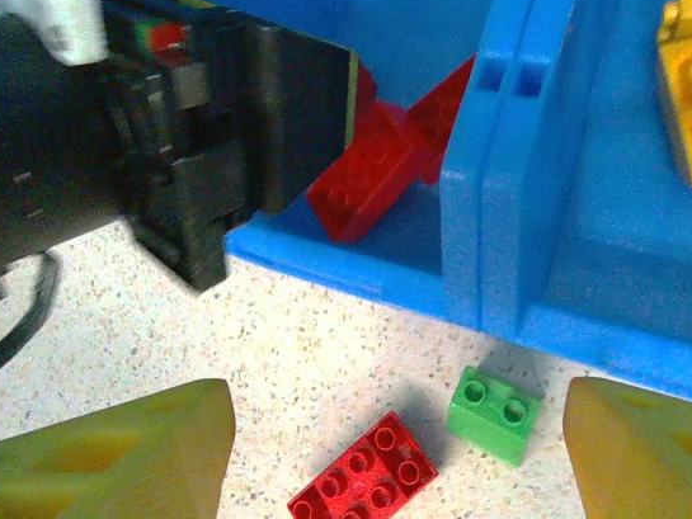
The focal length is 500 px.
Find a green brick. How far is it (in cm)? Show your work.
Pixel: (494, 414)
Opposite edges: (452, 398), (531, 432)
Size in the image = √((531 − 452)² + (432 − 398)²) = 86 px
True size ≈ 3.2 cm
Depth = focal length × true size ÷ size in the image = 500 × 3.2 ÷ 86 = 18.6 cm
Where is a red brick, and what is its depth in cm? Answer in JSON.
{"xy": [365, 485], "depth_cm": 20.8}
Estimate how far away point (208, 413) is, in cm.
8.2
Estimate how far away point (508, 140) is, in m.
0.131
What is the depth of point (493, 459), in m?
0.211
